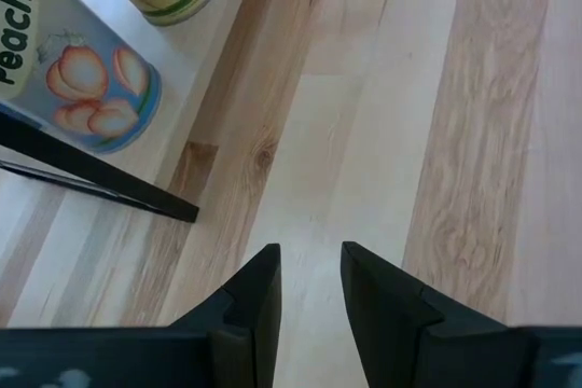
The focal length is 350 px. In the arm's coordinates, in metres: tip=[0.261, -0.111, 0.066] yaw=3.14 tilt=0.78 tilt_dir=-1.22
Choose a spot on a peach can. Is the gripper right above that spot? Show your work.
Peach can: at (33, 50)
Spot straight below the gripper: (349, 288)
Error right in the image: about -0.107 m
Error up in the image: about 0.089 m
Image right, in the arm's axes = (cos(yaw), sin(yaw)) = (cos(3.14), sin(3.14)) = (-1.000, 0.002)
Image up, in the arm's axes = (-sin(yaw), cos(yaw)) = (-0.002, -1.000)
Move = error right * image right + error up * image up = -0.107 * (-1.000, 0.002) + 0.089 * (-0.002, -1.000) = (0.107, -0.089) m
New position = tip + move = (0.261, -0.111) + (0.107, -0.089) = (0.368, -0.200) m
Length of the move = sqrt(0.107^2 + (-0.089)^2) = 0.139 m
Lined up (within 0.02 m)? 0.139 >= 0.02, so no
